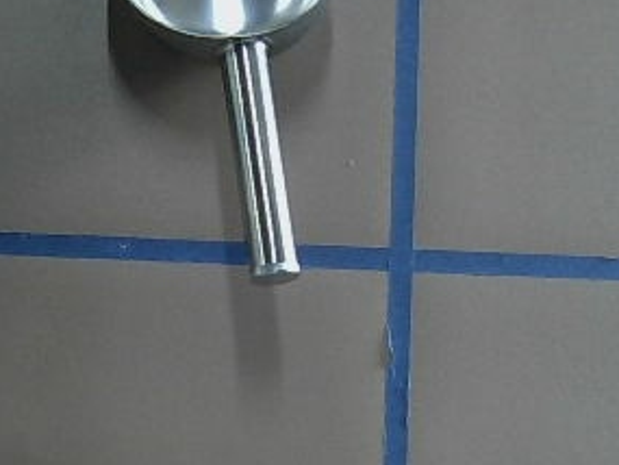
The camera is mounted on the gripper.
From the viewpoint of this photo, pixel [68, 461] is 40.4 cm away.
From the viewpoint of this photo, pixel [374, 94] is 44.9 cm away.
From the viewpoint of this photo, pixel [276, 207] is 37.8 cm away.
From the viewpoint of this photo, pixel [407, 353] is 43.0 cm away.
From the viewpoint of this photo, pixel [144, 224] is 42.6 cm away.
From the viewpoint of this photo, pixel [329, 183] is 44.0 cm away.
